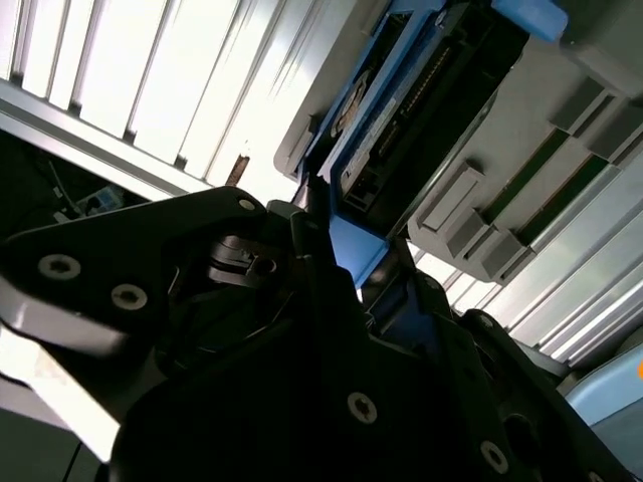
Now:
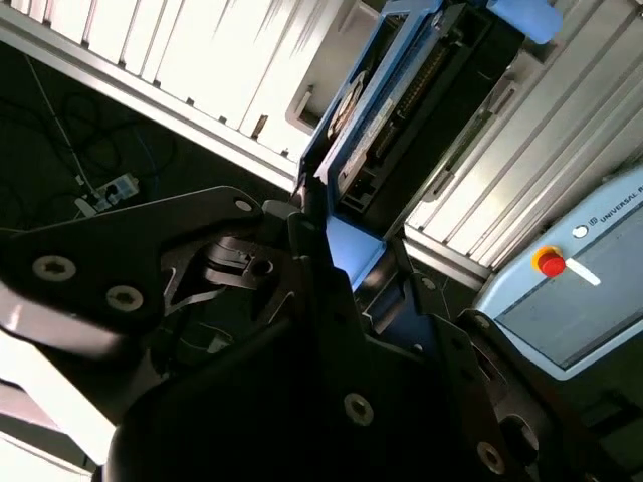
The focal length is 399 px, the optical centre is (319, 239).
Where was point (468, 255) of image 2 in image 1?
[537, 347]
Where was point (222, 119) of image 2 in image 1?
[179, 163]
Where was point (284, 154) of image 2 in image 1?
hidden
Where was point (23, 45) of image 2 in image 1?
out of view
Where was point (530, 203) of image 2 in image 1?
[638, 283]
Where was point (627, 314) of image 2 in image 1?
out of view
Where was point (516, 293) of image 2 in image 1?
[609, 407]
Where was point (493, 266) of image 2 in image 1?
[571, 361]
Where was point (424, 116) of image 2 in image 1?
moved
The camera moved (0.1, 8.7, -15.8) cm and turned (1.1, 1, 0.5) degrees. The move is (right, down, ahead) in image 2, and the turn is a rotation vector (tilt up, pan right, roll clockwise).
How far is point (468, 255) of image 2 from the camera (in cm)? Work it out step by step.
Same point in image 1: (537, 347)
Lens distortion: small
Without the rotation = (537, 347) rotated by (-1.1, -1, -0.5) degrees = (530, 352)
Parallax in y = 352 − 255 = 97 px
Pixels from centre = 352 − 239 = 113 px
Depth = (focal length × move down − pixels from centre × move ahead) ÷ parallax = (399 × 8.7 − 113 × (-15.8)) ÷ 97 = (3471.3 − (-1785.4)) ÷ 97 = 5256.7 ÷ 97 = 54.2 cm
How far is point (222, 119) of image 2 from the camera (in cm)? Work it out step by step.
Same point in image 1: (179, 163)
Lens distortion: small
Without the rotation = (179, 163) rotated by (-1.1, -1, -0.5) degrees = (171, 172)
Parallax in y = 172 − 119 = 53 px
Pixels from centre = 172 − 239 = -67 px
Depth = (focal length × move down − pixels from centre × move ahead) ÷ parallax = (399 × 8.7 − (-67) × (-15.8)) ÷ 53 = (3471.3 − 1058.6) ÷ 53 = 2412.7 ÷ 53 = 45.5 cm
